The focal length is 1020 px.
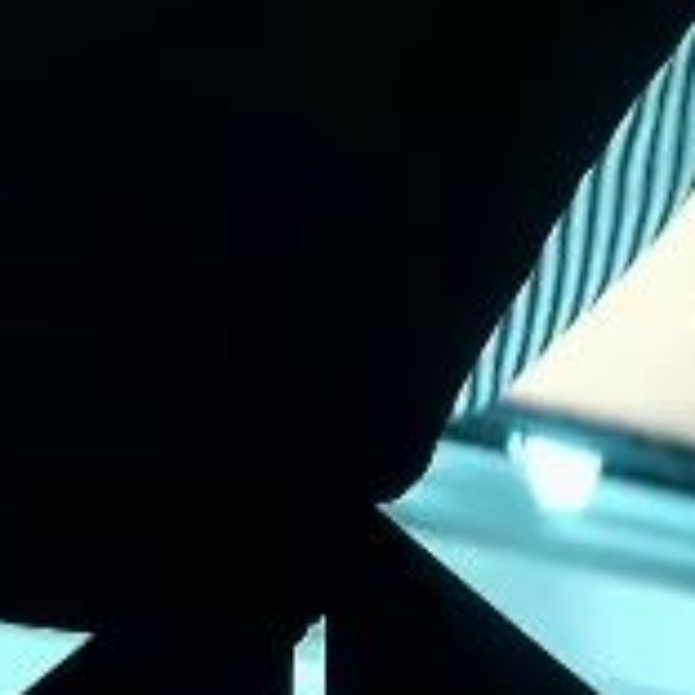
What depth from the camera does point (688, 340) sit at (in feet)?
1.322

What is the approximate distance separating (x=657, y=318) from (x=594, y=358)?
1.10 inches

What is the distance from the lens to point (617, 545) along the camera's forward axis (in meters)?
0.450

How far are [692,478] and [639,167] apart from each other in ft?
0.461

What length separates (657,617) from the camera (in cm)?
46.5

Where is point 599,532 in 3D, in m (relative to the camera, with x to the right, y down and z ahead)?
(0.109, 0.081, 0.447)

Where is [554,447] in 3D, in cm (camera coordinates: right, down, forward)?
(8.6, 4.2, 42.7)

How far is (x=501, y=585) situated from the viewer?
0.463 m

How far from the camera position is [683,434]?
423 millimetres

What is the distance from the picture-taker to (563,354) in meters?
0.407

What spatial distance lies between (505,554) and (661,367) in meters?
0.110

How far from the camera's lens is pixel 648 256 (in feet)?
1.269

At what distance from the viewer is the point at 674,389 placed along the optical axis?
0.414 meters

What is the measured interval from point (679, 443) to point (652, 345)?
4.8 cm

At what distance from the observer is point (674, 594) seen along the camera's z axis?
459 mm

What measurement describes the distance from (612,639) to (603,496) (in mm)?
79

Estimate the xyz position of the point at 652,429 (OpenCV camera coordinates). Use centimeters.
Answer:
(12.5, 3.4, 42.2)

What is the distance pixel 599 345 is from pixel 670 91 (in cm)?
9.9
